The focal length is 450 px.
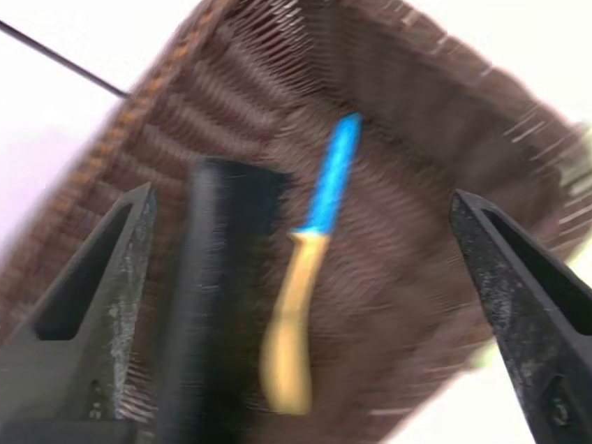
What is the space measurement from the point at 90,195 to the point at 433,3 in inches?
9.87

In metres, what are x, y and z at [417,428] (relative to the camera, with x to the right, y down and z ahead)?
(0.071, 0.121, 0.267)

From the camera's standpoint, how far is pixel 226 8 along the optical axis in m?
0.217

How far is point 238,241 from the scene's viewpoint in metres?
0.242

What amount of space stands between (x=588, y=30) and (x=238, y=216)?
23.0 cm

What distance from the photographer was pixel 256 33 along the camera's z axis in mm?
243

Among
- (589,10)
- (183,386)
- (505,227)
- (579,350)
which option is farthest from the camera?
(589,10)

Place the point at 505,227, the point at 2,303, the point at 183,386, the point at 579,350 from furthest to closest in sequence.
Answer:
1. the point at 2,303
2. the point at 183,386
3. the point at 505,227
4. the point at 579,350

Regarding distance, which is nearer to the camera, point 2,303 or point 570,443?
point 570,443

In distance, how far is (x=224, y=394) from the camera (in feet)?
0.796

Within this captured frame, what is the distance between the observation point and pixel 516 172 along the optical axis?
19.5 cm

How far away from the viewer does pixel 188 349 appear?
221 millimetres

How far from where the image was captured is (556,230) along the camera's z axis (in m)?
0.169

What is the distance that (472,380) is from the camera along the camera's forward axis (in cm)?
26.1

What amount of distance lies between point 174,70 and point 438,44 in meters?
0.126

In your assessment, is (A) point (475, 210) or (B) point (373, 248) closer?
(A) point (475, 210)

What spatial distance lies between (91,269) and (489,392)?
9.47 inches

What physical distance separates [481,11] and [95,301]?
11.89 inches

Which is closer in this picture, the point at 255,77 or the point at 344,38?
the point at 344,38

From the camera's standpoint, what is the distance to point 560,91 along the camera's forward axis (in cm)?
26.8

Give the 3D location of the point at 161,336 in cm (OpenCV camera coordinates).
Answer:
(-7.2, 6.1, 23.6)

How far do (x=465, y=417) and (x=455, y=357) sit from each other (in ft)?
0.370

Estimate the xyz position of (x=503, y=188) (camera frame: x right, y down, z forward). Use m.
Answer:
(0.095, -0.016, 0.211)
